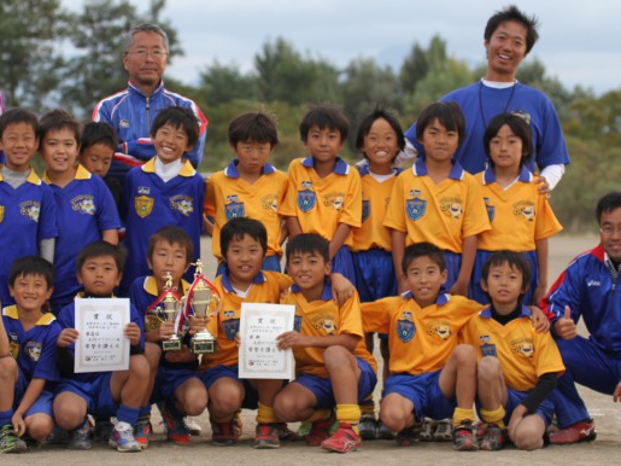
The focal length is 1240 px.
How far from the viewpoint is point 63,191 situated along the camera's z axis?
23.3ft

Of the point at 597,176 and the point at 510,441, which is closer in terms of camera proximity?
the point at 510,441

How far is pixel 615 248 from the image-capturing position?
7201 millimetres

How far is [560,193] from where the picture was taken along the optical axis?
43.5 meters

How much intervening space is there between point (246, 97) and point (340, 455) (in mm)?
56878

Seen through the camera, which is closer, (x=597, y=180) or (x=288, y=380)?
(x=288, y=380)

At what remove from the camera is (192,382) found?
697 centimetres

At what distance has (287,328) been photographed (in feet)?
22.3

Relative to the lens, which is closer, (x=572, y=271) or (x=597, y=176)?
(x=572, y=271)

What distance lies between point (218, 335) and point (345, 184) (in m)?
1.17

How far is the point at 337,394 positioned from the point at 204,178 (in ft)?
5.44

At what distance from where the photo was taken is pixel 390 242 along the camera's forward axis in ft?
24.5

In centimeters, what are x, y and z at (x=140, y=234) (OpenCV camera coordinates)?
(-102, 1, 743)

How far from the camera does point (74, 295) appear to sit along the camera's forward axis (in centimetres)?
716

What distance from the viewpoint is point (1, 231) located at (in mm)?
6896

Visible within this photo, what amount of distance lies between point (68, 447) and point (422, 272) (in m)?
2.18

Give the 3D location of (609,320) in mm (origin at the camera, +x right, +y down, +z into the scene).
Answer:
(1746, 510, 7292)

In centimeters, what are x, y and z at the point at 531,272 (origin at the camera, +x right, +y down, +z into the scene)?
(125, 22, 708)

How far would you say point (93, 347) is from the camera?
21.9 ft

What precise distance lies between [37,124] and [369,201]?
2.00 meters

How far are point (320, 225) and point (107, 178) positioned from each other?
1.39m
